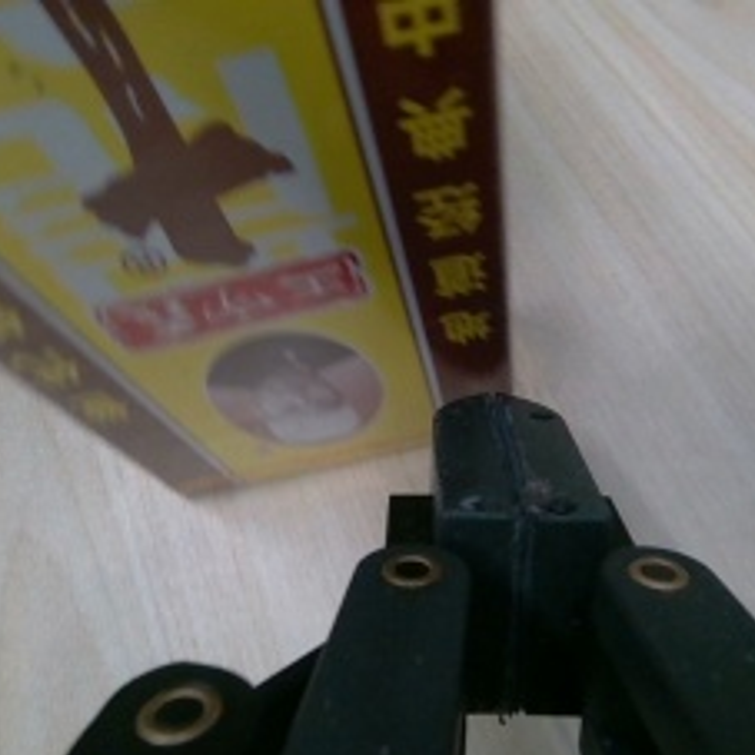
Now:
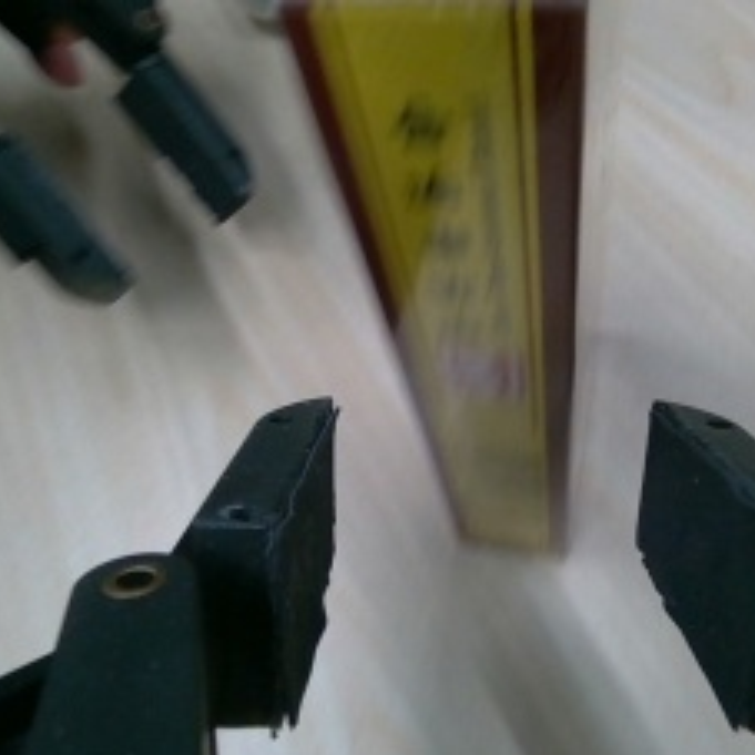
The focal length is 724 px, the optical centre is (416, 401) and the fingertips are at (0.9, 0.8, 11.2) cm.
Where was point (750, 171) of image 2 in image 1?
[727, 103]
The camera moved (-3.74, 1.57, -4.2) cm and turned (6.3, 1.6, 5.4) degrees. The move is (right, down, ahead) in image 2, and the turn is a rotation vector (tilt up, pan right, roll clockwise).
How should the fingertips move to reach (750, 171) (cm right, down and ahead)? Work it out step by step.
In image 1: (727, 103)
Lens distortion: small
Corrected for the turn = (727, 103) rotated by (-6.3, -1.6, -5.4) degrees = (668, 170)
Shift in x = 668 − 750 = -82 px
Pixels from centre = 668 − 416 = 252 px
Depth = (focal length × move right − pixels from centre × move ahead) / shift = (724 × (-3.74) − 252 × (-4.2)) / (-82) = (-2707.76 − (-1058.4)) / (-82) = -1649.36 / (-82) = 20.1 cm
Right of the camera = (x − centre x) × depth / focal length = (750 − 416) × 20.1 / 724 = 9.3 cm
Down from the camera = (y − centre y) × depth / focal length = (171 − 401) × 20.1 / 724 = -6.4 cm
Offset = (right, down, depth) − fingertips = (9.3, -6.4, 20.1) − (0.9, 0.8, 11.2) = (8.4, -7.2, 8.9) cm
Between the fingers? no
